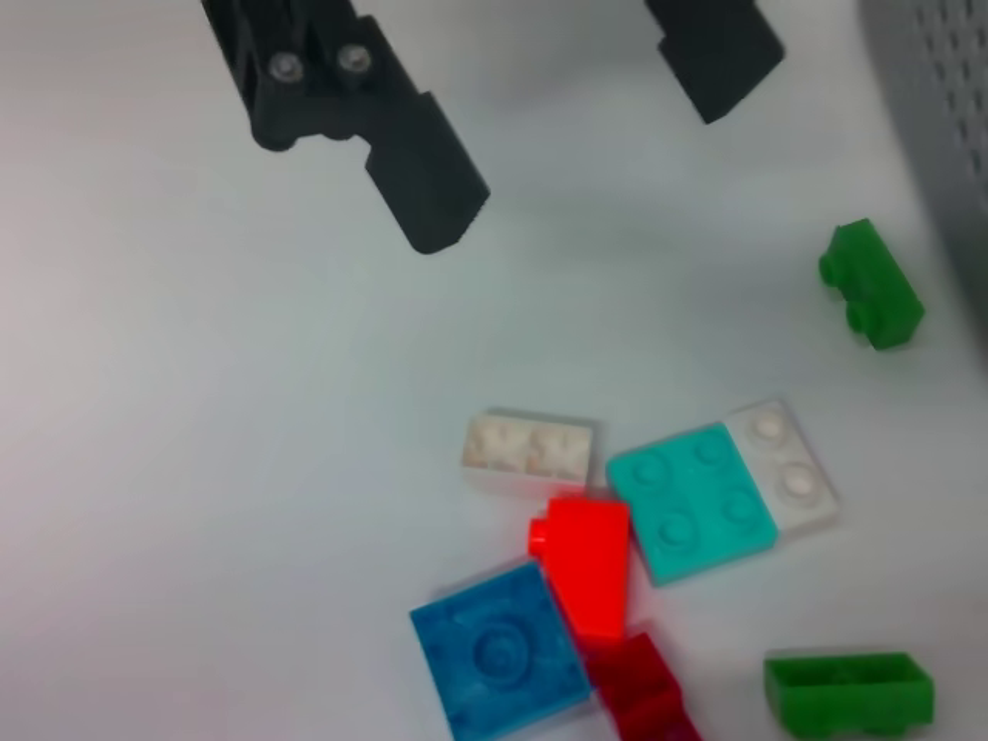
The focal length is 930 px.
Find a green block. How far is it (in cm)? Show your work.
Pixel: (859, 266)
Endpoints: (835, 231), (903, 343)
Size in the image = sqrt((903 - 835)^2 + (343 - 231)^2) = 131 px
Real size: about 3.4 cm
Distance = focal length * real size / size in the image = 930 * 3.4 / 131 = 24.1 cm
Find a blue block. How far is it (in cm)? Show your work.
Pixel: (505, 667)
Endpoints: (436, 682), (566, 628)
Size in the image = sqrt((566 - 436)^2 + (682 - 628)^2) = 141 px
Real size: about 3.1 cm
Distance = focal length * real size / size in the image = 930 * 3.1 / 141 = 20.4 cm
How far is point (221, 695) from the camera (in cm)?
21.5
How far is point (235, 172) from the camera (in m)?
0.290
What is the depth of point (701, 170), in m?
0.277
